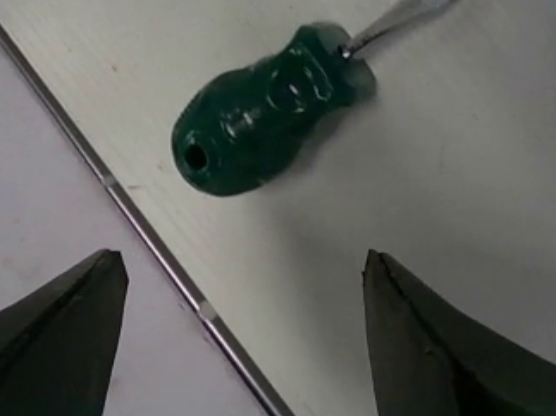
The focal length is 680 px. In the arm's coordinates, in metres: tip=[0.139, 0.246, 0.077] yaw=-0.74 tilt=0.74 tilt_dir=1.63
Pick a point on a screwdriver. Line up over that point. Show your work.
Screwdriver: pixel (264, 110)
Going straight down, the gripper lands at: (372, 177)
Gap right in the image ≈ -0.020 m
Gap up in the image ≈ 0.024 m
Image right, in the arm's axes = (cos(yaw), sin(yaw)) = (cos(-0.74), sin(-0.74)) = (0.738, -0.674)
Image up, in the arm's axes = (-sin(yaw), cos(yaw)) = (0.674, 0.738)
Move = gap right · image right + gap up · image up = -0.020 · (0.738, -0.674) + 0.024 · (0.674, 0.738) = (0.001, 0.031) m
Goal = tip + move = (0.139, 0.246) + (0.001, 0.031) = (0.140, 0.277) m
Distance to move = √(0.001² + 0.031²) = 0.031 m
Already lined up (within 0.02 m)? 0.031 ≥ 0.02, so no
